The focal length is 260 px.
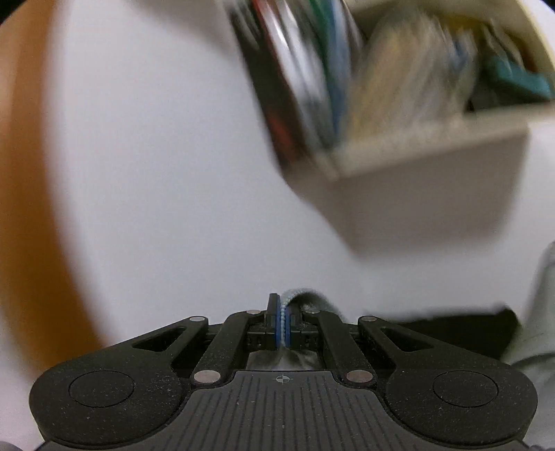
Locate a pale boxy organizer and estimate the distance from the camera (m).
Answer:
(430, 134), 0.320 m

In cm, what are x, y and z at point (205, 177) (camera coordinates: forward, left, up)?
(23.0, 7.2, 5.5)

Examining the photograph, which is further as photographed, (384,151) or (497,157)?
(497,157)

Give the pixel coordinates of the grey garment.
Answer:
[302,299]

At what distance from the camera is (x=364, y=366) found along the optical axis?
64mm

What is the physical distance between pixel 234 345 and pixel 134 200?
0.14 metres

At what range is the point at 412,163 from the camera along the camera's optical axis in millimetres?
563

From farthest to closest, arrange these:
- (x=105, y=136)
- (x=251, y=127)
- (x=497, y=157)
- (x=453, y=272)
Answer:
1. (x=453, y=272)
2. (x=497, y=157)
3. (x=251, y=127)
4. (x=105, y=136)

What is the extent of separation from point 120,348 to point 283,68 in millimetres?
380

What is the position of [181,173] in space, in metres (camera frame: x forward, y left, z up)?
(0.205, 0.087, 0.053)

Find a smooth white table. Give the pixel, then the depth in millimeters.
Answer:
(156, 173), 182 millimeters

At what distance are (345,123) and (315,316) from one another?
1.056ft

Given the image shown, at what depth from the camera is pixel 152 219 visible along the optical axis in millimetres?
177

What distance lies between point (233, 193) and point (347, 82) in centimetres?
25.1

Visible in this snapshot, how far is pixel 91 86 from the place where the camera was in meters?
0.13

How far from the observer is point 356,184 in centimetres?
65.1

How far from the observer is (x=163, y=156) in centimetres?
18.9

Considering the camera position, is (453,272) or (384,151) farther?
(453,272)

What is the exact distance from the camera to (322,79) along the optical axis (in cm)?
32.7

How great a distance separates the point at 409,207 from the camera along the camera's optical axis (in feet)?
1.95
